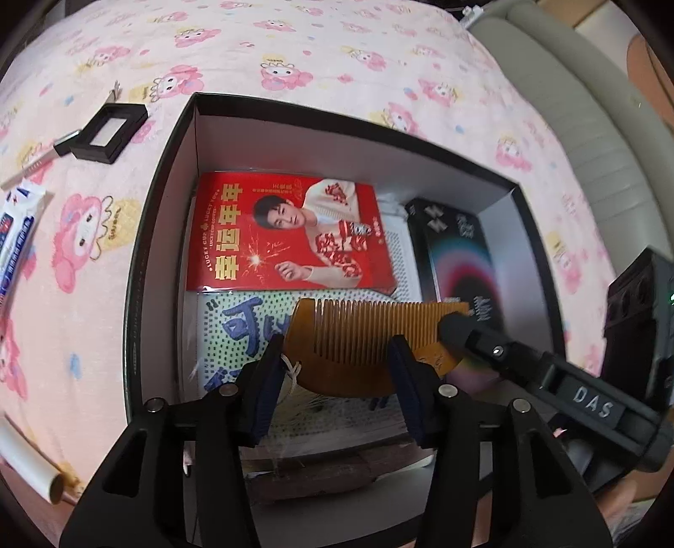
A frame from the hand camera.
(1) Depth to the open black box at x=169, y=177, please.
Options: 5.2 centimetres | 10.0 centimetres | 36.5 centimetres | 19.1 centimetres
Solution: 10.0 centimetres
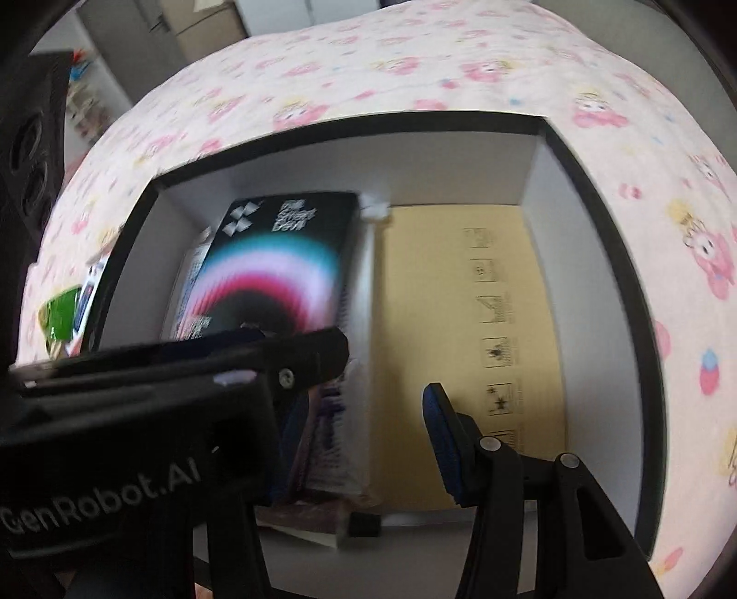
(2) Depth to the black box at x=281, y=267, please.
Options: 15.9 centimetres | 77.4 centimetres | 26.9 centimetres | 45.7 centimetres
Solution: 15.9 centimetres
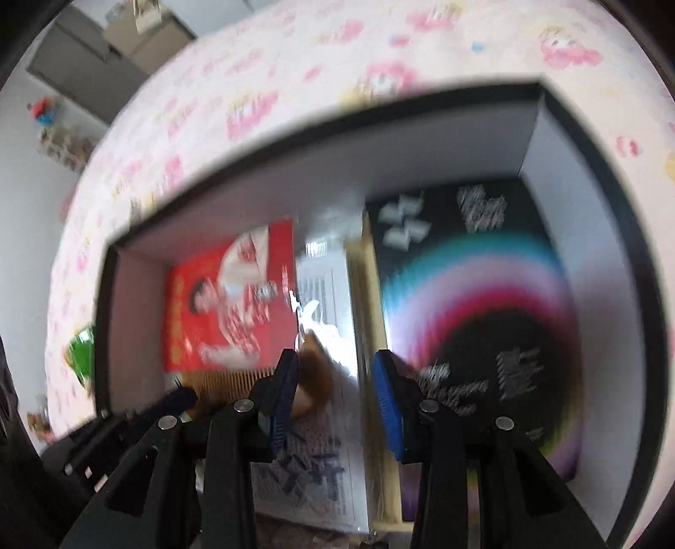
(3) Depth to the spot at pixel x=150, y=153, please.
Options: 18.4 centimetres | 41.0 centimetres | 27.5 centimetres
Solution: 41.0 centimetres
